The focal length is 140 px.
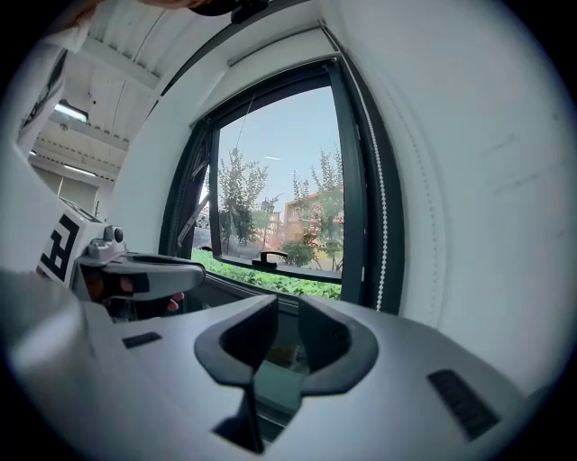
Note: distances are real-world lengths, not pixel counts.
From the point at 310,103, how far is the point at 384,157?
47.8 centimetres

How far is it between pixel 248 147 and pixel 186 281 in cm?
63.2

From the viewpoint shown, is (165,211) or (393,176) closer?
(393,176)

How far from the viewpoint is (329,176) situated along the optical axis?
426 millimetres

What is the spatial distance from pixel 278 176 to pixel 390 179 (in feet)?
1.373

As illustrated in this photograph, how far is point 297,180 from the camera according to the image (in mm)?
479

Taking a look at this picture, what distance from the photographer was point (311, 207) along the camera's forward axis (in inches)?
18.22

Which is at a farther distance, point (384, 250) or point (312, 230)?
point (312, 230)

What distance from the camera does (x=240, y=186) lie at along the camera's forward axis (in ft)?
1.955

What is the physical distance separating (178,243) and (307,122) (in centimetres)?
73.9

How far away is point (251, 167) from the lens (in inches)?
22.25

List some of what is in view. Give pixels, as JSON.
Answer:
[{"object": "bead chain", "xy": [384, 208]}]

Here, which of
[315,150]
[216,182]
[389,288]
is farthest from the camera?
[216,182]

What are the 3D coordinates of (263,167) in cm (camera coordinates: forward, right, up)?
(53.7, -10.4, 25.4)

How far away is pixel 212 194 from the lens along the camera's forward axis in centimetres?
65.7

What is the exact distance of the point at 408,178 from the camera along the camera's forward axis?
0.426ft

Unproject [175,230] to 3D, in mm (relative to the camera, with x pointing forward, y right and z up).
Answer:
(486, -486, -8)

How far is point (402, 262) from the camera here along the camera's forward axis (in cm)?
14.1
